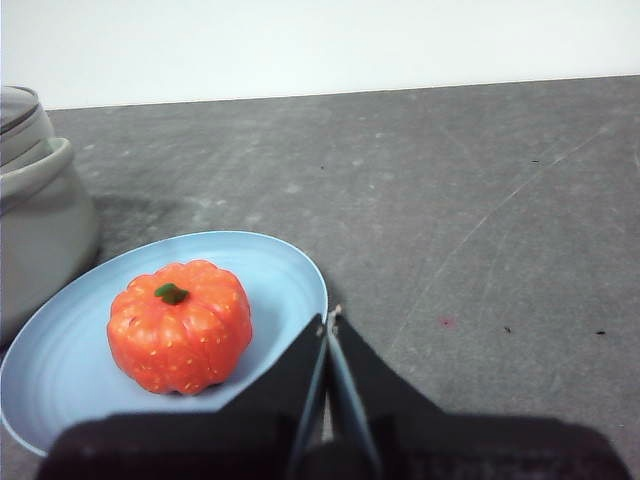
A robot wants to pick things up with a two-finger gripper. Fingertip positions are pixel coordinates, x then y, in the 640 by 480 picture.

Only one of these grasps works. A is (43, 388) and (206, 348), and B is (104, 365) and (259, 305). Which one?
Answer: B

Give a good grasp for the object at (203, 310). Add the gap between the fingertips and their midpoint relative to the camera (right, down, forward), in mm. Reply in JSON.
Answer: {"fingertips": [[104, 360], [254, 296]], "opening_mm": 90, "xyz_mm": [-86, 52, 268]}

